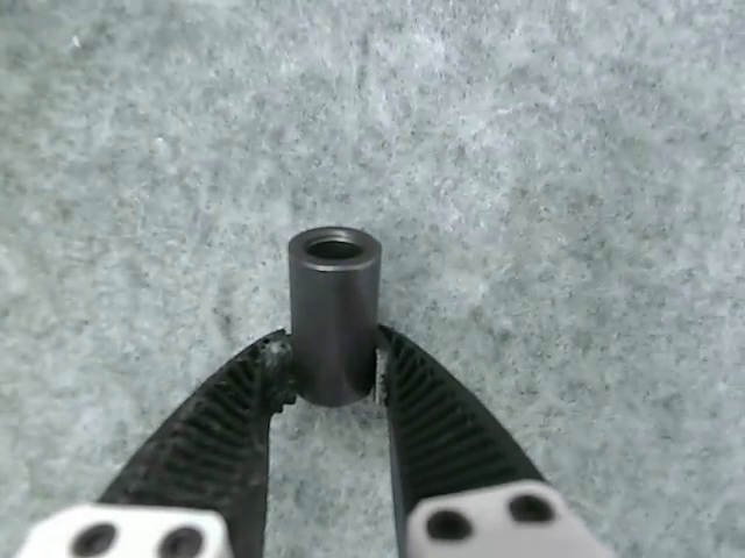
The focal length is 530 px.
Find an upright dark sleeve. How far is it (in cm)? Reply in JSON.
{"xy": [334, 307], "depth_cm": 10.8}
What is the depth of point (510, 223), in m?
0.14
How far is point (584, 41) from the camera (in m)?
0.14
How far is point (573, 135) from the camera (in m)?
0.14
